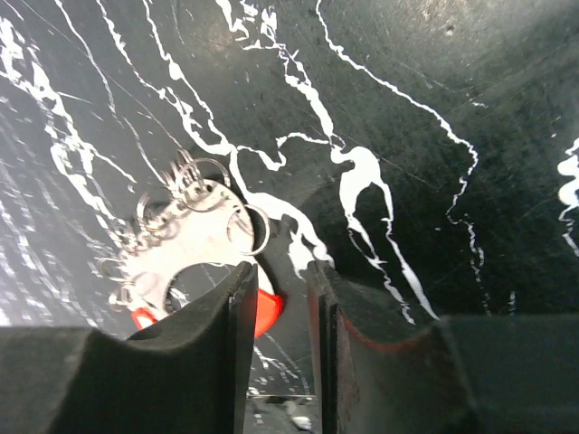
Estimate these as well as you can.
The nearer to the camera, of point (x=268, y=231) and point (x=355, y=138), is point (x=355, y=138).
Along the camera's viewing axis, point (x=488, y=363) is 4 cm out.
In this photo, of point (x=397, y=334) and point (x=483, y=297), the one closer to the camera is point (x=397, y=334).
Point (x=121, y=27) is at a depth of 16 cm.
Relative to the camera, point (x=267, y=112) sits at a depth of 13 cm.
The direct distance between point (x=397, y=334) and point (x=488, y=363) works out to 3 cm.
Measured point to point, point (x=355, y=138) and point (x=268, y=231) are 6 cm apart.
